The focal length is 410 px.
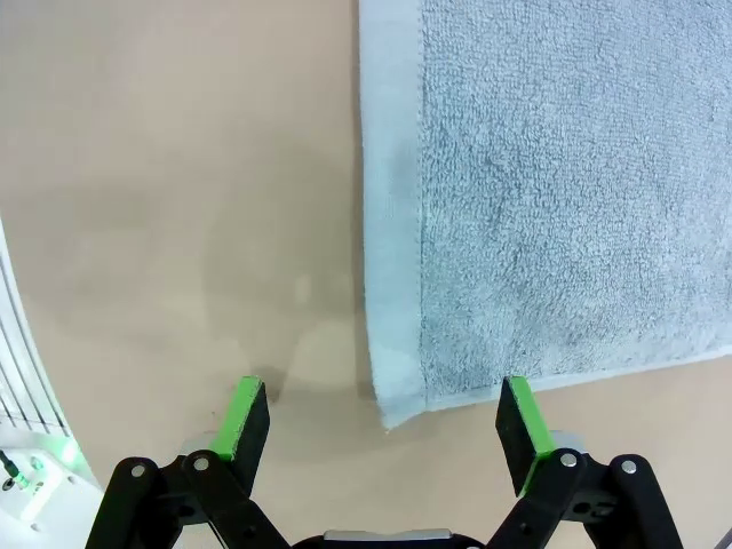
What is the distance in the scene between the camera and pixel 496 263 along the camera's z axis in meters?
0.134

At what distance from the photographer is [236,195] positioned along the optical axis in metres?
0.121

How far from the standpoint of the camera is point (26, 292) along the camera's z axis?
0.421 ft

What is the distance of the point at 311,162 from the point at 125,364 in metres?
0.106

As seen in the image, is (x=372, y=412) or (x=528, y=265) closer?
(x=528, y=265)

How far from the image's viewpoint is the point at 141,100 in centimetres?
10.7

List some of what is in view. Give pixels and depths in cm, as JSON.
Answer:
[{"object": "towel", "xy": [561, 173], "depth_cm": 12.3}]

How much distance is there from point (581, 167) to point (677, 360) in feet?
0.377

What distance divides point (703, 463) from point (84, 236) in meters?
0.374

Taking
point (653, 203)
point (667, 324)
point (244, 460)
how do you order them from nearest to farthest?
point (244, 460) < point (653, 203) < point (667, 324)

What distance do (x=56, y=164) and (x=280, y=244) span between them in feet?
0.288

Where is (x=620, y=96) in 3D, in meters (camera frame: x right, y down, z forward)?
(0.087, -0.065, 0.113)

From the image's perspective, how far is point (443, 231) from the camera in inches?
5.10

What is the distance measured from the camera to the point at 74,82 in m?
0.102

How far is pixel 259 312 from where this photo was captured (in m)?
0.137

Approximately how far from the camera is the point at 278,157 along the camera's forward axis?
4.64 inches

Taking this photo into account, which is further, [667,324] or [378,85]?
[667,324]

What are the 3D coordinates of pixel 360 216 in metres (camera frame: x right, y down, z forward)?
(-0.002, -0.021, 0.126)
